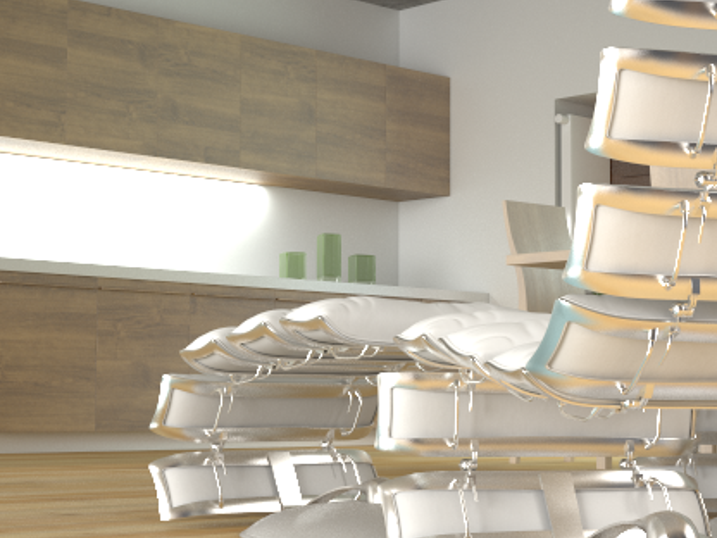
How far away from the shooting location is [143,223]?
7.45 meters

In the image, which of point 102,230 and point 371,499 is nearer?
point 371,499

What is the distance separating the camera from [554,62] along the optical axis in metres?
8.09

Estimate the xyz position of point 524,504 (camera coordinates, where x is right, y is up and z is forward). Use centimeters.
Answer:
(26, -37, 243)

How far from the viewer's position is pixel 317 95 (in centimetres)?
783

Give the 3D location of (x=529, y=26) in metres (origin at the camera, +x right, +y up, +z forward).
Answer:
(0.89, 1.27, 8.21)

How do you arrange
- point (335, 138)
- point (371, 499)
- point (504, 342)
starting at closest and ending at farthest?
point (504, 342), point (371, 499), point (335, 138)

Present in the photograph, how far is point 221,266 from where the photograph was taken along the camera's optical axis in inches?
307

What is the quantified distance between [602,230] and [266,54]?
19.3 ft

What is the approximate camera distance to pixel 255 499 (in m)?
3.04

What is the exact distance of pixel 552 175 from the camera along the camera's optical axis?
8050mm

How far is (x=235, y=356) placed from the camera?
2.85 m

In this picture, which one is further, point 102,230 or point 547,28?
point 547,28

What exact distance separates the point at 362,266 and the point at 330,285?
38cm

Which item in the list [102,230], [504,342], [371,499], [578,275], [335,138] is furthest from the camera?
[335,138]

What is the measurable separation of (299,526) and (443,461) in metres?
3.38

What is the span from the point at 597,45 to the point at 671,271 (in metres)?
6.20

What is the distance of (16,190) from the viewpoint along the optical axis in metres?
6.92

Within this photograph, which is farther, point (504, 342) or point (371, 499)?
point (371, 499)

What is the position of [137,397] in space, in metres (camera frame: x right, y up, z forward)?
(-0.96, -0.56, 6.57)

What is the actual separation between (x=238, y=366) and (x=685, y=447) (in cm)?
84

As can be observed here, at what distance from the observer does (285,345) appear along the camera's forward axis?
2.74 m

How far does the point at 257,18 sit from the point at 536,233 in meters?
2.60
